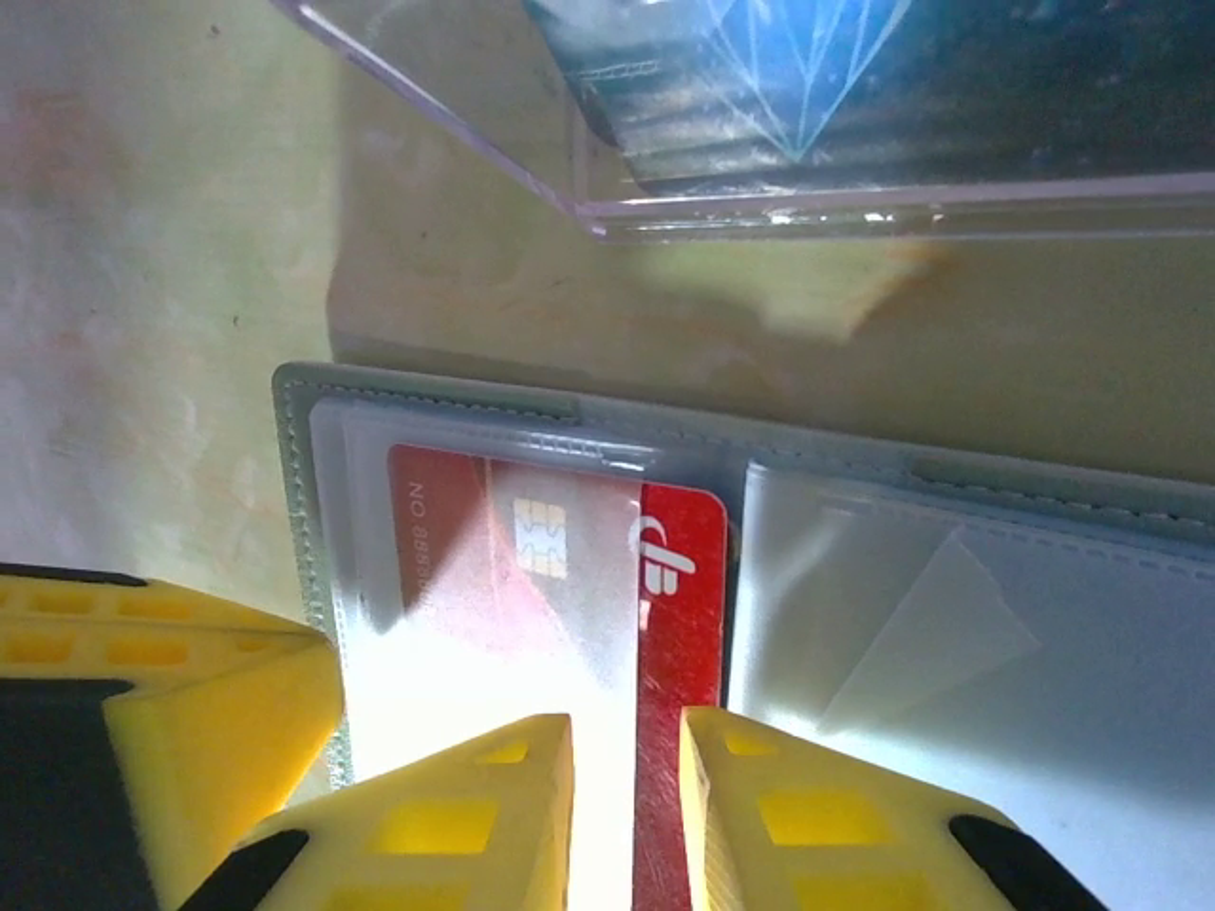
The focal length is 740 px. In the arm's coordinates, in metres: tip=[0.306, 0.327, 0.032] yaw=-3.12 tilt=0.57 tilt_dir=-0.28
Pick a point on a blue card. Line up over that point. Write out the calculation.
Blue card: pixel (762, 57)
Spot straight below the gripper: (661, 708)
Gap right in the picture ≈ 0.018 m
Gap up in the picture ≈ 0.075 m
Picture right, in the arm's axes = (cos(yaw), sin(yaw)) = (cos(-3.12), sin(-3.12)) = (-1.000, -0.022)
Picture up, in the arm's axes = (-sin(yaw), cos(yaw)) = (0.022, -1.000)
Move = gap right × picture right + gap up × picture up = 0.018 × (-1.000, -0.022) + 0.075 × (0.022, -1.000) = (-0.016, -0.075) m
Target = tip + move = (0.306, 0.327) + (-0.016, -0.075) = (0.290, 0.252) m
Distance to move = √((-0.016)² + (-0.075)²) = 0.077 m
Lined up before the move (within 0.02 m)? 0.077 ≥ 0.02, so no
